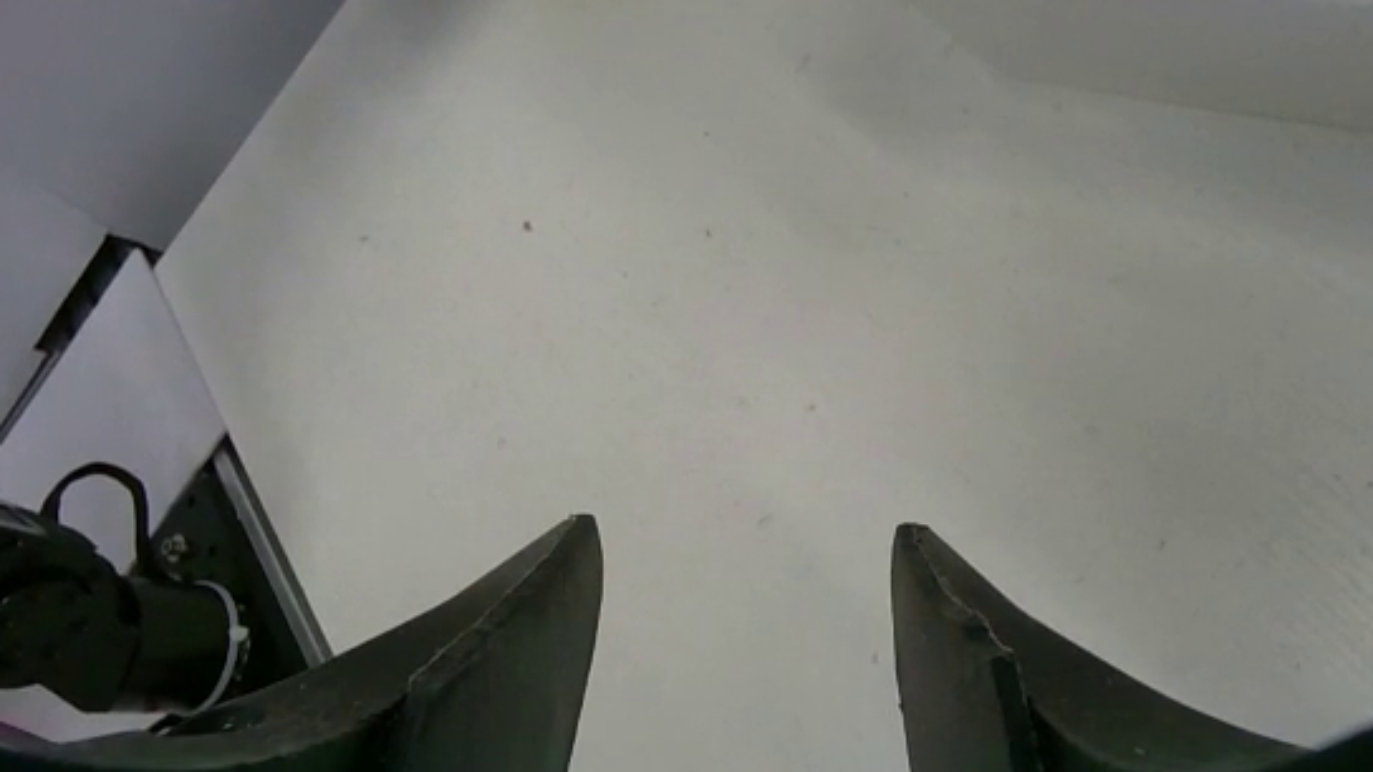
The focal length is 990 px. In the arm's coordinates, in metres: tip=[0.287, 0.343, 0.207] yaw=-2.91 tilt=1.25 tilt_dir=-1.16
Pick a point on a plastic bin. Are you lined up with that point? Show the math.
Plastic bin: at (1184, 16)
Spot straight below the gripper: (1054, 656)
Error right in the picture ≈ 0.067 m
Error up in the picture ≈ 0.145 m
Picture right, in the arm's axes = (cos(yaw), sin(yaw)) = (cos(-2.91), sin(-2.91)) = (-0.973, -0.230)
Picture up, in the arm's axes = (-sin(yaw), cos(yaw)) = (0.230, -0.973)
Move = error right × picture right + error up × picture up = 0.067 × (-0.973, -0.230) + 0.145 × (0.230, -0.973) = (-0.032, -0.156) m
Goal = tip + move = (0.287, 0.343) + (-0.032, -0.156) = (0.255, 0.187) m
Distance to move = √((-0.032)² + (-0.156)²) = 0.159 m
Lined up (within 0.02 m)? 0.159 ≥ 0.02, so no
